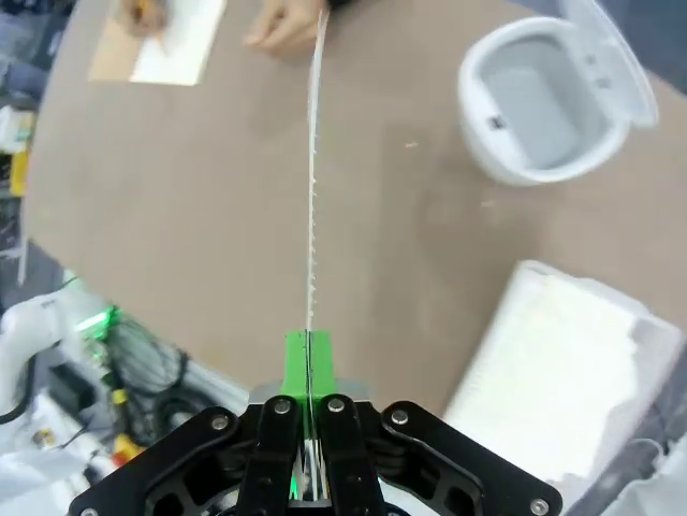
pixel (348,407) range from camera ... 0.11 m.
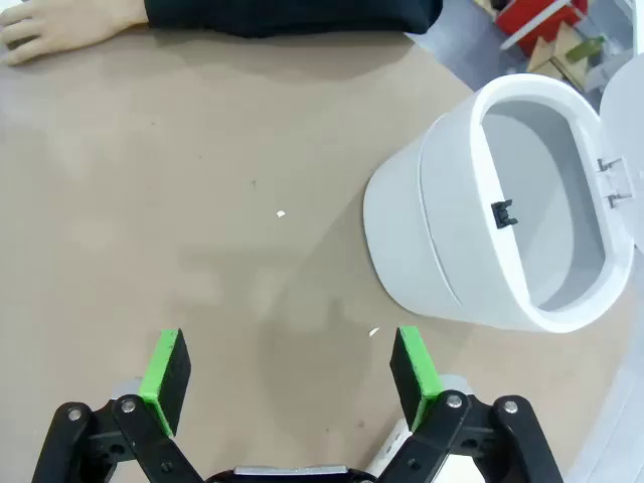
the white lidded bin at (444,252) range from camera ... 0.18 m.
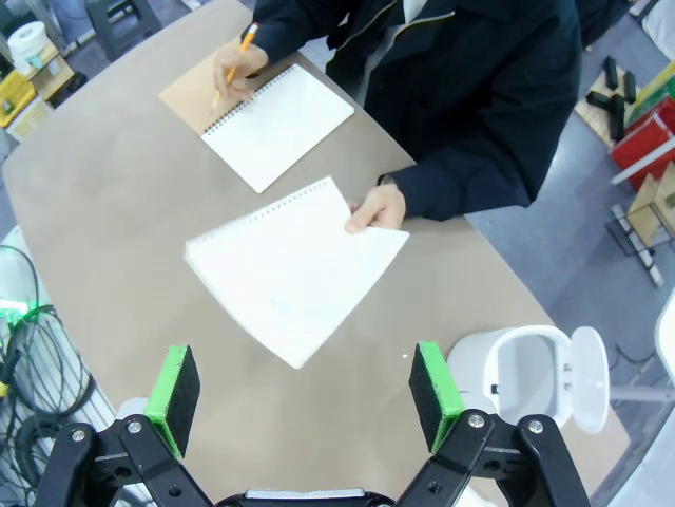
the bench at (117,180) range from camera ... 0.55 m.
